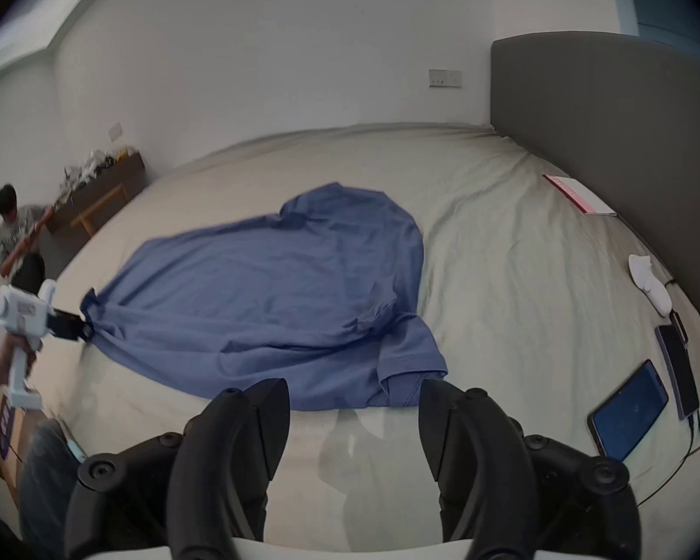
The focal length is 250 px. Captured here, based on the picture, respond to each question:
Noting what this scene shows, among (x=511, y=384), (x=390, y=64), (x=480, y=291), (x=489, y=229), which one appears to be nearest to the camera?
(x=511, y=384)

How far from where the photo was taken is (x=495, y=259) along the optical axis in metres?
0.318

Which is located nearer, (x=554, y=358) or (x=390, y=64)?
(x=554, y=358)

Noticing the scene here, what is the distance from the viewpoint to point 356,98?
1.010 meters

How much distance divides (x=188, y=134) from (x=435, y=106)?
4.671ft

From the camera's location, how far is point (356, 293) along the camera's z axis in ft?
0.997

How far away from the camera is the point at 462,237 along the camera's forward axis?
359mm

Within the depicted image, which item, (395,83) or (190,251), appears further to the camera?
(395,83)

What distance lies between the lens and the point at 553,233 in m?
0.345

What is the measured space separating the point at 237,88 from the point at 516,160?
1.342 m

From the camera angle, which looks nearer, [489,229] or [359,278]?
[359,278]

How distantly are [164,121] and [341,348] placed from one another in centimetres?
174.4

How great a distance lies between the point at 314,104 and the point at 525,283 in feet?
4.102

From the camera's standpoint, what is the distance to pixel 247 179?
0.702m

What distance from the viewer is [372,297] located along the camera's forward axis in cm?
27.4

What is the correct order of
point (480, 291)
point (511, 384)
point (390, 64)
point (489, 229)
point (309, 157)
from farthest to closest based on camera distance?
point (390, 64) > point (309, 157) > point (489, 229) > point (480, 291) > point (511, 384)

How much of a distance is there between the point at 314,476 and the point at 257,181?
0.731m

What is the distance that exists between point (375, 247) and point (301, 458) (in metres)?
0.288

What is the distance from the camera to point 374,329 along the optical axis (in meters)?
0.243

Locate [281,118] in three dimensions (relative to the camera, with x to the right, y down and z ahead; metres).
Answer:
(-0.366, -0.855, 1.090)

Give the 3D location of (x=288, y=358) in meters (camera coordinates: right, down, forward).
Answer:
(-0.064, 0.081, 0.244)

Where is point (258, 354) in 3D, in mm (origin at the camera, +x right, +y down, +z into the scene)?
(-99, 81, 247)

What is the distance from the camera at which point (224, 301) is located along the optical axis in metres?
0.324
